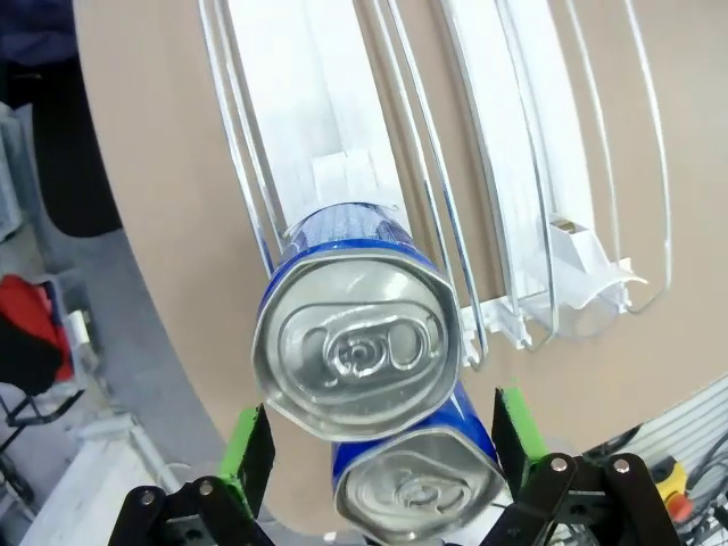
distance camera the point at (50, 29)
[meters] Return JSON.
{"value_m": 0.409}

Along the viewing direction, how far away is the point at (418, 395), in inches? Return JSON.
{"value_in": 4.0}

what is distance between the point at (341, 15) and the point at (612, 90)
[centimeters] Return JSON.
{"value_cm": 17.5}

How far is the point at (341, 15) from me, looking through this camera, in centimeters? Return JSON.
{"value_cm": 18.9}

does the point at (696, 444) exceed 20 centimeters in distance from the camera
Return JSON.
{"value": true}

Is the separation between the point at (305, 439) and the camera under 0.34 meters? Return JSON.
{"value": true}

